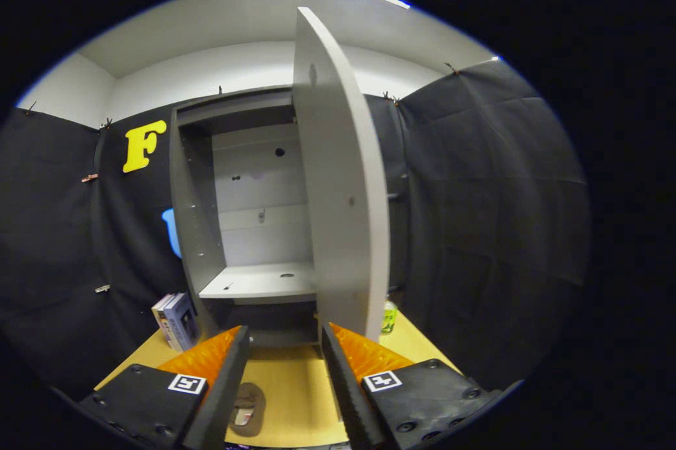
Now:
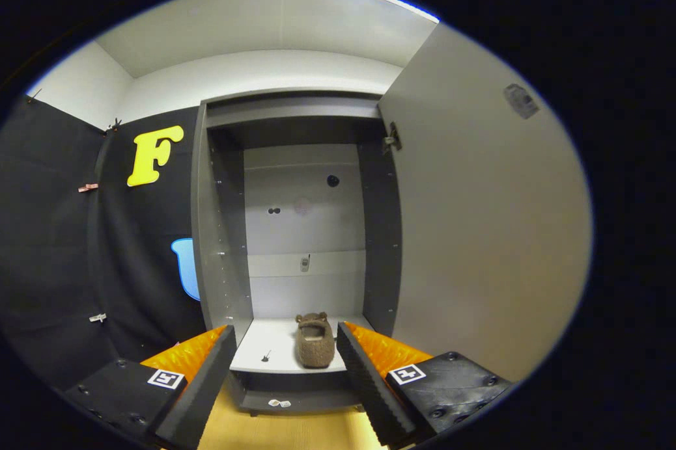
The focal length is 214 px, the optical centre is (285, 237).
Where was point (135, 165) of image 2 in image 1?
[128, 155]
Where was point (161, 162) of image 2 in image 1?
[149, 151]
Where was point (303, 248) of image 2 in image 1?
[260, 204]
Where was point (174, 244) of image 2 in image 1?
[164, 214]
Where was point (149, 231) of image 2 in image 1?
[145, 206]
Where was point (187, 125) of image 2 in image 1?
[169, 119]
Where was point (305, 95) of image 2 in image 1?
[245, 95]
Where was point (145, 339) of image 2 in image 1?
[143, 304]
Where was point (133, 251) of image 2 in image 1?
[130, 225]
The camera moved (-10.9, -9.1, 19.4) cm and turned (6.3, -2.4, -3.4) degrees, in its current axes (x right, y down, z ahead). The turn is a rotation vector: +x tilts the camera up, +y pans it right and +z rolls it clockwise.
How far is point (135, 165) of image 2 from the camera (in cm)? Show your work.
In image 1: (128, 155)
Lens distortion: too large to triangulate
Depth by eye ≈ 77.6 cm
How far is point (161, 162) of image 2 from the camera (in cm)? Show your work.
In image 1: (149, 151)
Lens distortion: too large to triangulate
Depth by eye ≈ 78.4 cm
